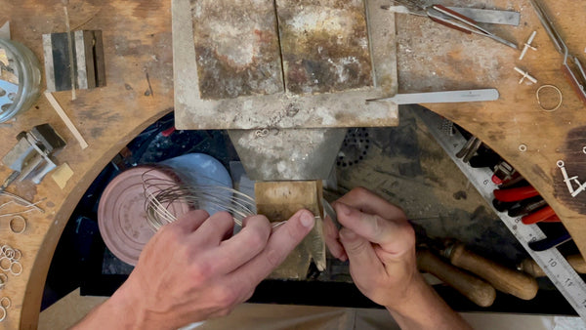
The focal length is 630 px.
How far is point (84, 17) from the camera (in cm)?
52.7
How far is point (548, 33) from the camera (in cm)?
46.8
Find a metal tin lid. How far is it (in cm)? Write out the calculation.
Position in the image: (130, 212)
Edges: (115, 255), (146, 166)
Span in the image = √((146 - 115)² + (255 - 166)²) = 94 px
Actual span ≈ 9.6 cm
Depth = focal length · actual span / span in the image = 630 · 9.6 / 94 = 64.3 cm
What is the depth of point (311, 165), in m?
0.507
